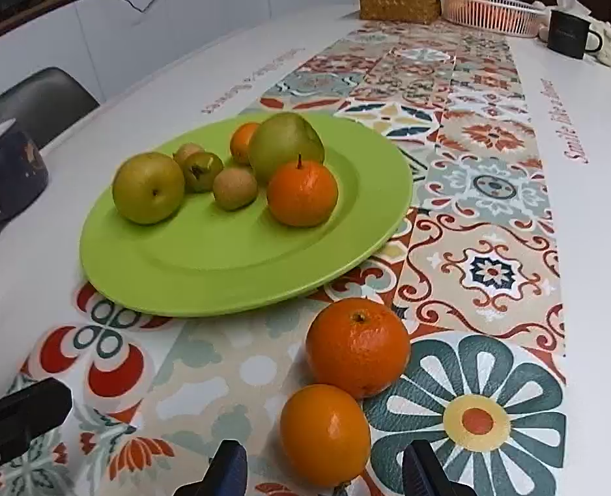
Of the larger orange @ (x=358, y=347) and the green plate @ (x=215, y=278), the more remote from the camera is the green plate.
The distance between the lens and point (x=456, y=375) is 6 in.
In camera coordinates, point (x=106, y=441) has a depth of 6 in.
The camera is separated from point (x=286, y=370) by 7 in.
